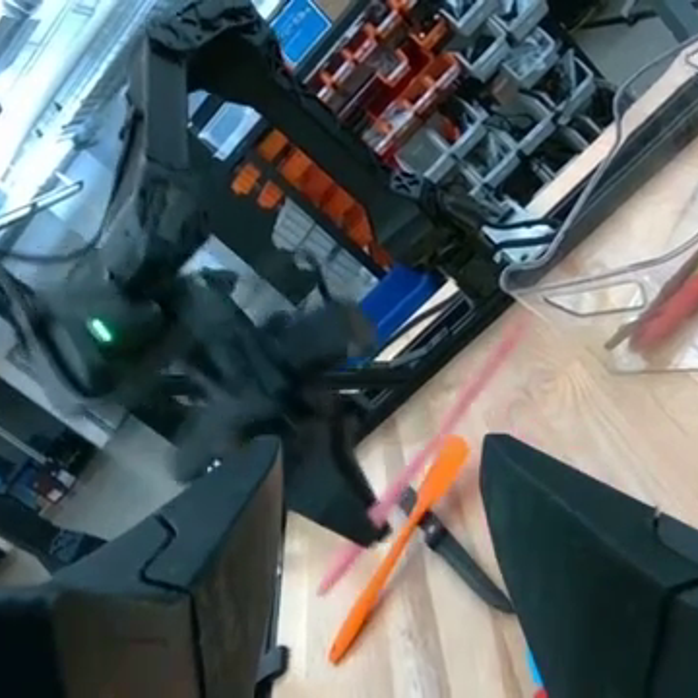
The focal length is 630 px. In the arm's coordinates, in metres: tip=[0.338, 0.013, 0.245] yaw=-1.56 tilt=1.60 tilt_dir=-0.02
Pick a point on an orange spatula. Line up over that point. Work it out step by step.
Orange spatula: at (452, 458)
Going straight down, the gripper lands: right of the picture
Gap right in the picture ≈ -0.078 m
Gap up in the picture ≈ 0.371 m
Picture right, in the arm's axes = (cos(yaw), sin(yaw)) = (cos(-1.56), sin(-1.56)) = (0.011, -1.000)
Picture up, in the arm's axes = (-sin(yaw), cos(yaw)) = (1.000, 0.011)
Move = gap right · picture right + gap up · picture up = -0.078 · (0.011, -1.000) + 0.371 · (1.000, 0.011) = (0.370, 0.082) m
Target = tip + move = (0.338, 0.013) + (0.370, 0.082) = (0.708, 0.095) m
Distance to move = √(0.370² + 0.082²) = 0.379 m
Lined up before moving (within 0.02 m)? 0.379 ≥ 0.02, so no
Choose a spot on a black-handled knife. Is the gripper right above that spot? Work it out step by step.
Black-handled knife: at (443, 543)
Going straight down, the gripper lands: right of the picture
Gap right in the picture ≈ -0.120 m
Gap up in the picture ≈ 0.310 m
Picture right, in the arm's axes = (cos(yaw), sin(yaw)) = (cos(-1.56), sin(-1.56)) = (0.011, -1.000)
Picture up, in the arm's axes = (-sin(yaw), cos(yaw)) = (1.000, 0.011)
Move = gap right · picture right + gap up · picture up = -0.120 · (0.011, -1.000) + 0.310 · (1.000, 0.011) = (0.309, 0.123) m
Target = tip + move = (0.338, 0.013) + (0.309, 0.123) = (0.647, 0.136) m
Distance to move = √(0.309² + 0.123²) = 0.333 m
Lined up (within 0.02 m)? 0.333 ≥ 0.02, so no
